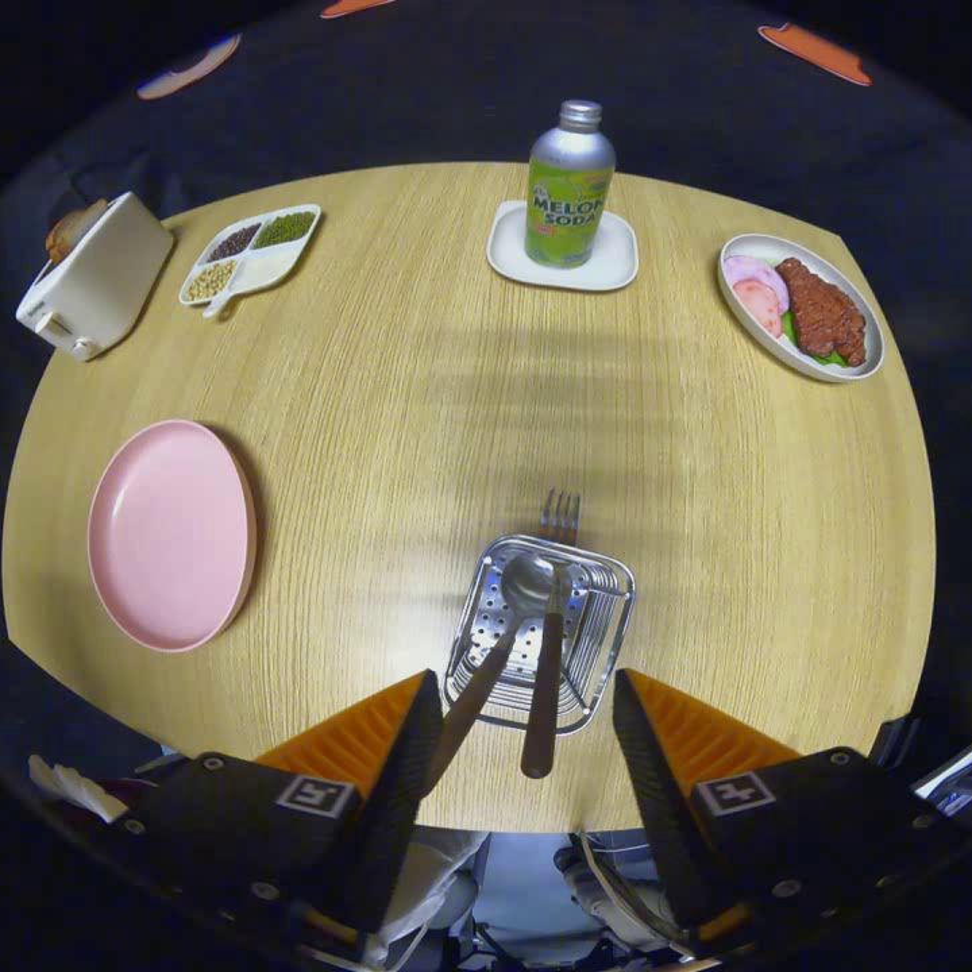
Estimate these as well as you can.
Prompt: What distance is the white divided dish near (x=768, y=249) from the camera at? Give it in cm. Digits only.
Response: 34.3

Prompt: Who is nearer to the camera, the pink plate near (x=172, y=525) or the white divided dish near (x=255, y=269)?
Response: pink plate

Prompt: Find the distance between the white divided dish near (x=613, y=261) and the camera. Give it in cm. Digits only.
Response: 34.2

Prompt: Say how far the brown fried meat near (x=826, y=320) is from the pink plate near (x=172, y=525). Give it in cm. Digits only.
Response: 62.2

